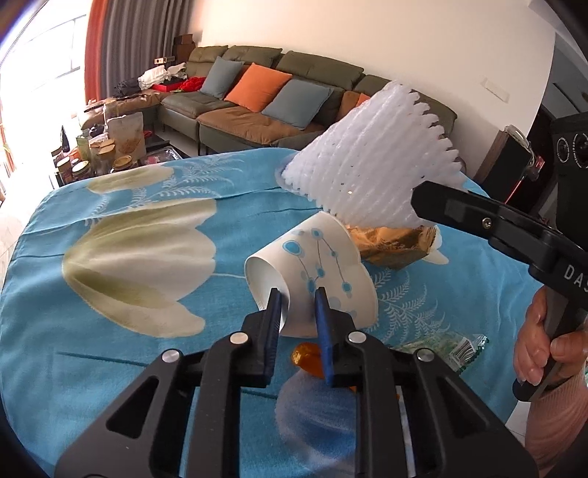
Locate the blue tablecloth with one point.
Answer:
[110,349]

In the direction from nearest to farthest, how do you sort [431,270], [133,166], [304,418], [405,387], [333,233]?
[405,387], [304,418], [333,233], [431,270], [133,166]

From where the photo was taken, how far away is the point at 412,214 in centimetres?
10.5

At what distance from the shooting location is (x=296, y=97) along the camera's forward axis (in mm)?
1260

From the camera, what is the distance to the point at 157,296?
0.132 m

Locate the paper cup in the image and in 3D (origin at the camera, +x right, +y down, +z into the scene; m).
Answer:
(312, 272), at (0.009, 0.021, 0.130)

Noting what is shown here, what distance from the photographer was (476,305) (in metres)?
0.184

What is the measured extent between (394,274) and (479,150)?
155.2 centimetres

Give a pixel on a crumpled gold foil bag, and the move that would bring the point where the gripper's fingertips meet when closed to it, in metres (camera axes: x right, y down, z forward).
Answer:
(395,246), offset (0.078, -0.026, 0.036)

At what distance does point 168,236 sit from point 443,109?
1.507 m

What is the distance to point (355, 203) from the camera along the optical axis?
11.9 centimetres

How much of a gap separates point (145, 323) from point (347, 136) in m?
0.162

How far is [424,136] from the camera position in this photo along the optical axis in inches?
3.09

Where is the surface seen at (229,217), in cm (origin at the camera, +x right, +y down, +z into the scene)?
(-6.2, -1.7, 20.1)

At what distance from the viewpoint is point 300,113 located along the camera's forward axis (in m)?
1.261

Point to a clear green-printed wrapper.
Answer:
(447, 348)

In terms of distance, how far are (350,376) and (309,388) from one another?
0.220 feet

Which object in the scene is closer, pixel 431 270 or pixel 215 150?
pixel 431 270

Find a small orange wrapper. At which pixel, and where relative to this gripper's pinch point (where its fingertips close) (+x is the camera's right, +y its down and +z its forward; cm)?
(307, 362), offset (0.6, 3.7, -1.7)

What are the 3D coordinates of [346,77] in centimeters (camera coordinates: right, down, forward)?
(33.1, -106.9, 122.0)

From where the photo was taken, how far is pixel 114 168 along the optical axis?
22.10 inches

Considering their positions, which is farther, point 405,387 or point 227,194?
point 227,194
